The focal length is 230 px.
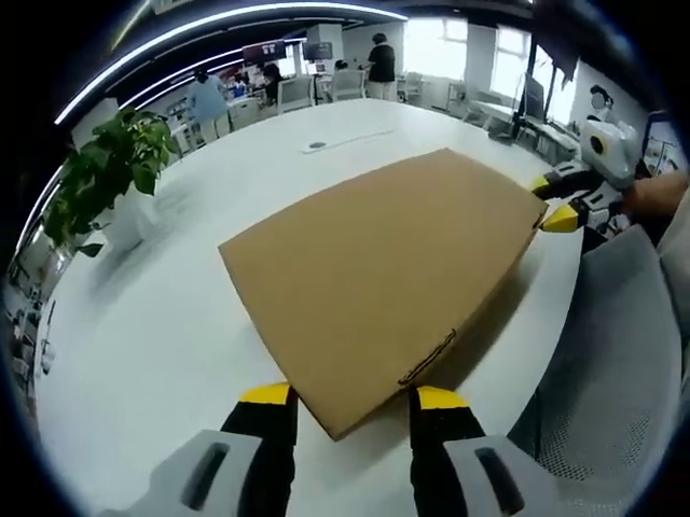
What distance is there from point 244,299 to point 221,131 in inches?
111.54

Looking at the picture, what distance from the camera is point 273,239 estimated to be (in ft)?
0.47

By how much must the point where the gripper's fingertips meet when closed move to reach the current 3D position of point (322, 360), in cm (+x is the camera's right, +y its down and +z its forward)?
(-1.3, -1.4, -2.5)

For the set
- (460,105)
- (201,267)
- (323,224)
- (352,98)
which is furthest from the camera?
(460,105)

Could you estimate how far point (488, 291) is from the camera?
11.7 centimetres

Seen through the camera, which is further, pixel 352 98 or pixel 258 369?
pixel 352 98

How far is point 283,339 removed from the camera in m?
0.11

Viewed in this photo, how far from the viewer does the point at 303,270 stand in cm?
12.8

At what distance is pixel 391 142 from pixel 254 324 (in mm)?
538

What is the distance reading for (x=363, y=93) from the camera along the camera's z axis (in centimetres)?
240.5

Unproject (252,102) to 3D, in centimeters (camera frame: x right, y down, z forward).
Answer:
(-124.5, -215.6, 189.5)

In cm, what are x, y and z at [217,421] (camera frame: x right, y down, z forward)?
(-13.2, 13.3, 15.5)

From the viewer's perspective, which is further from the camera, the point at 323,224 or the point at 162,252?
the point at 162,252

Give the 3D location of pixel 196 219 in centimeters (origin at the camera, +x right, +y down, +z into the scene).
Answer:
(-29.8, -11.6, 33.8)

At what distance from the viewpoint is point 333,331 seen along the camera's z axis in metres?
0.11

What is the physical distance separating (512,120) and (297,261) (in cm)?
127.6

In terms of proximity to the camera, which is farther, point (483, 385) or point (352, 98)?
point (352, 98)

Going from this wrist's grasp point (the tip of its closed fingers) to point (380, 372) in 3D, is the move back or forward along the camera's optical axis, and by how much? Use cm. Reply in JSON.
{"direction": "back", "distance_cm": 2.9}

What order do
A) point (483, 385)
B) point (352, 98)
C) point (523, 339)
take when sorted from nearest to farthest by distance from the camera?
1. point (483, 385)
2. point (523, 339)
3. point (352, 98)

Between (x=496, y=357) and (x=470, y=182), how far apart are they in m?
0.18

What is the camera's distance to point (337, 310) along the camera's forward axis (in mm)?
113

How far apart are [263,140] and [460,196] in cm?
65.2

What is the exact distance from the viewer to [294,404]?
92 millimetres

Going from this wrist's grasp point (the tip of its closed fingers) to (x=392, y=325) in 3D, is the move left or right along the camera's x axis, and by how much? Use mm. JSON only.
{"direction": "right", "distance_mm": 20}

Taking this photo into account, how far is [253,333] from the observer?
0.690 feet

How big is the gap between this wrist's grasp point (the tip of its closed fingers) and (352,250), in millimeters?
70

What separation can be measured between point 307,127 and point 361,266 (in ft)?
2.29
